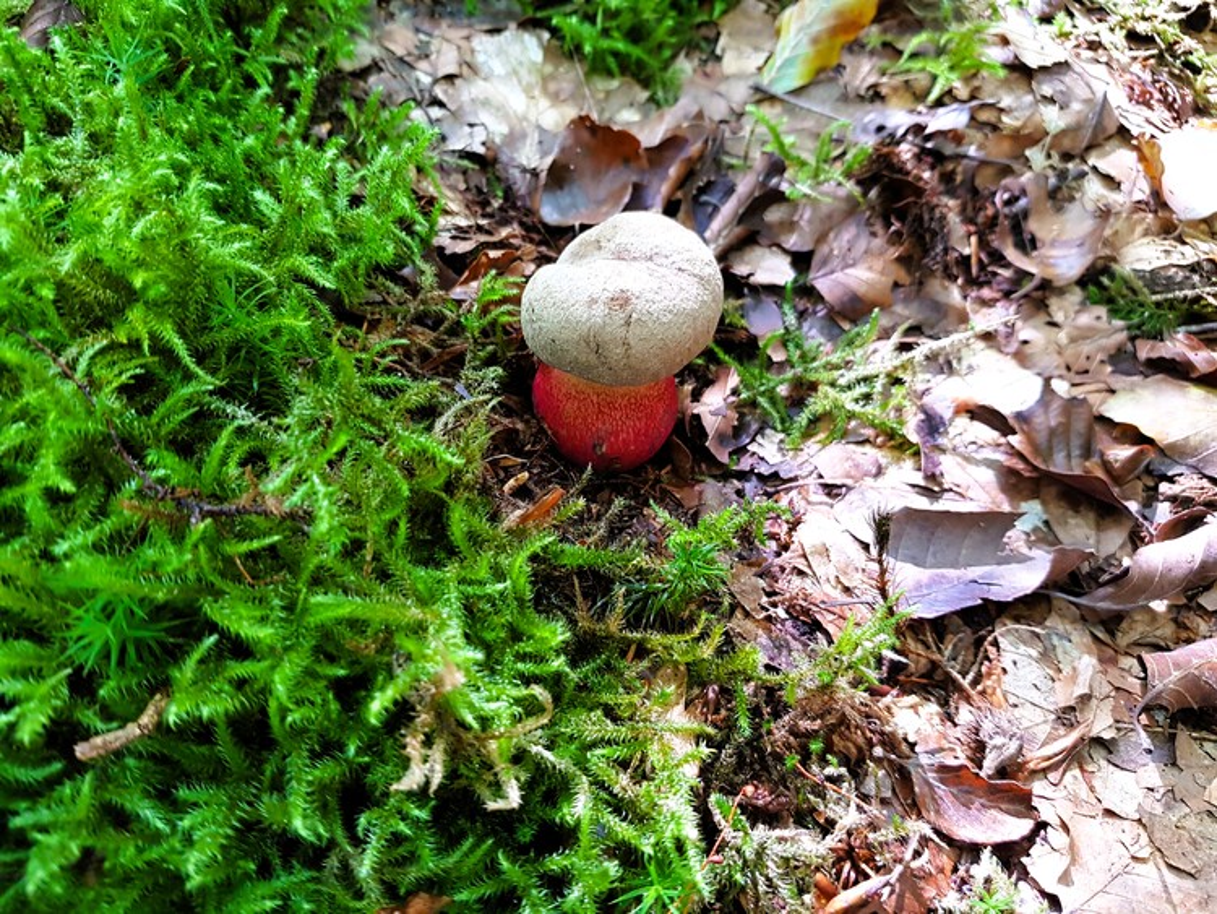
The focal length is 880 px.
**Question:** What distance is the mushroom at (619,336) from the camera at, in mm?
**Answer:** Roughly 286 millimetres.

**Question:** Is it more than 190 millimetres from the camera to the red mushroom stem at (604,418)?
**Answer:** Yes.

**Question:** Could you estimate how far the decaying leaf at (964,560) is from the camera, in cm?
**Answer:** Roughly 31.8 centimetres.

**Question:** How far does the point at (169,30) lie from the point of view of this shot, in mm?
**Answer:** Roughly 312 millimetres.

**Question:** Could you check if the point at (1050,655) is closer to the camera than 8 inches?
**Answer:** No.

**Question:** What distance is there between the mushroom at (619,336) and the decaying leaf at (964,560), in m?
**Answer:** Roughly 0.150 metres.

